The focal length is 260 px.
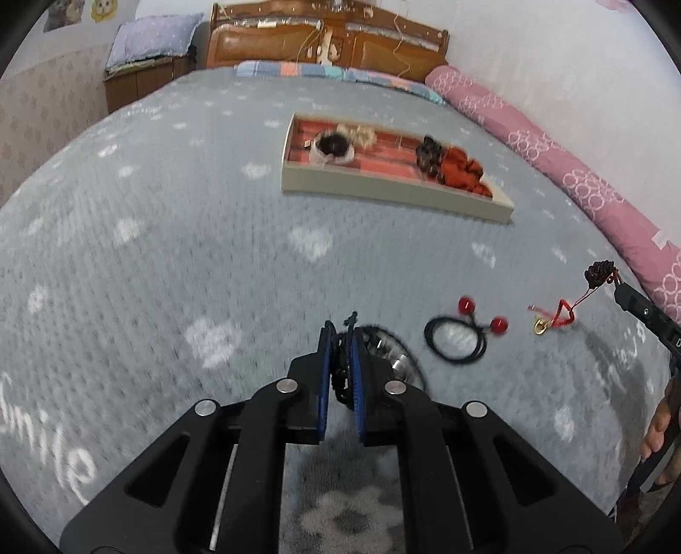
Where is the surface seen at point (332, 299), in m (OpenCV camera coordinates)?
(-0.006, 0.020, 0.196)

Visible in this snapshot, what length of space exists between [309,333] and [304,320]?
11 mm

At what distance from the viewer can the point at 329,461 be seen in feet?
0.373

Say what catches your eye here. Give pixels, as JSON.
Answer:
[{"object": "black braided bracelet", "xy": [385, 356]}]

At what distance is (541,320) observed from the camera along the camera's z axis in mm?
219

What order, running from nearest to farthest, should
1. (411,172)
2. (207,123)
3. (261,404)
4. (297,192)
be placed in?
(261,404)
(297,192)
(411,172)
(207,123)

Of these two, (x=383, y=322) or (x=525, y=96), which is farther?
(x=525, y=96)

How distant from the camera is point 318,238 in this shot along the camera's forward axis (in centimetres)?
23.9

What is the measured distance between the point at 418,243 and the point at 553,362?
189 mm

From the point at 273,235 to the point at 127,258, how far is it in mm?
140

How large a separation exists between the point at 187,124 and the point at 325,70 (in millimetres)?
1139

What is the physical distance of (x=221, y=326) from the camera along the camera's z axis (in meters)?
0.163

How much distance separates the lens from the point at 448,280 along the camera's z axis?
0.233 meters

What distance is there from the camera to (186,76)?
3.275 ft

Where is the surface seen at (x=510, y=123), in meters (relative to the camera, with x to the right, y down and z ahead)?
(0.811, -0.708, 0.913)

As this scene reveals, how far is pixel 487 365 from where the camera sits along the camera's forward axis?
6.80 inches

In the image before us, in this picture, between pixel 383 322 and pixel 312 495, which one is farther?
pixel 383 322

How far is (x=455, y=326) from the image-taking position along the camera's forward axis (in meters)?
0.197
